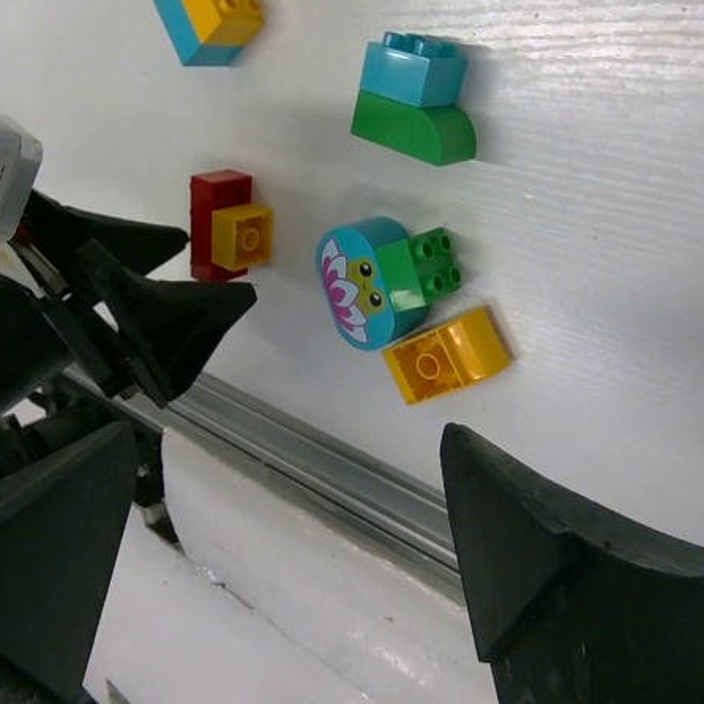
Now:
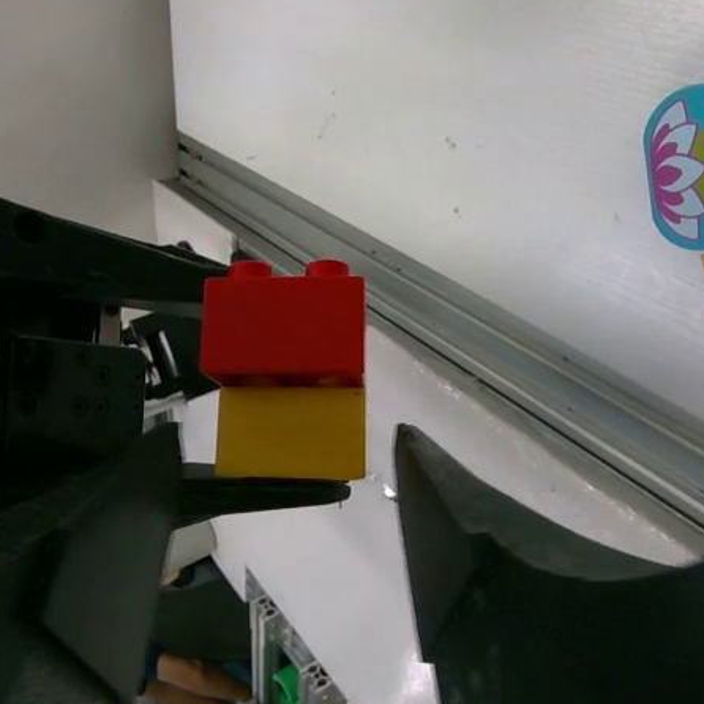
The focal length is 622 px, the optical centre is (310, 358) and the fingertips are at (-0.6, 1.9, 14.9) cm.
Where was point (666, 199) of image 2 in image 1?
[341, 313]
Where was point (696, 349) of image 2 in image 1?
[399, 424]
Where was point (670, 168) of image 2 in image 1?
[337, 288]
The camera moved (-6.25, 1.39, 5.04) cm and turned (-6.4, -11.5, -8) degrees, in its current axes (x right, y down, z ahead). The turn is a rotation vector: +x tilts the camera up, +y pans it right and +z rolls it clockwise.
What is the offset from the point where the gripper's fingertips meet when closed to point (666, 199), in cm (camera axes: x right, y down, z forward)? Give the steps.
Same point in image 1: (341, 313)
Lens distortion: small
With the camera's turn undone = (341, 313) rotated by (6.4, 11.5, 8) degrees = (482, 254)
Shift in x = 482 - 666 = -184 px
Pixels from centre = 482 - 310 = 172 px
Depth = (focal length · move right - pixels from centre · move ahead) / shift = (622 · (-6.25) - 172 · 5.04) / (-184) = (-3887.5 - 866.88) / (-184) = -4754.38 / (-184) = 25.8 cm
Right of the camera ≈ 14.9 cm
Down from the camera ≈ -6.7 cm
Offset = (right, down, depth) - fingertips = (14.9, -6.7, 25.8) - (-0.6, 1.9, 14.9) = (15.5, -8.6, 10.9) cm
Between the fingers? no
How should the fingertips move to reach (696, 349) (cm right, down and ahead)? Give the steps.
Same point in image 1: (399, 424)
Lens distortion: small
With the camera's turn undone = (399, 424) rotated by (6.4, 11.5, 8) degrees = (525, 377)
Shift in x = 525 - 696 = -171 px
Pixels from centre = 525 - 310 = 215 px
Depth = (focal length · move right - pixels from centre · move ahead) / shift = (622 · (-6.25) - 215 · 5.04) / (-171) = (-3887.5 - 1083.6) / (-171) = -4971.1 / (-171) = 29.1 cm
Right of the camera ≈ 18.3 cm
Down from the camera ≈ -0.4 cm
Offset = (right, down, depth) - fingertips = (18.3, -0.4, 29.1) - (-0.6, 1.9, 14.9) = (18.9, -2.3, 14.2) cm
Between the fingers? no
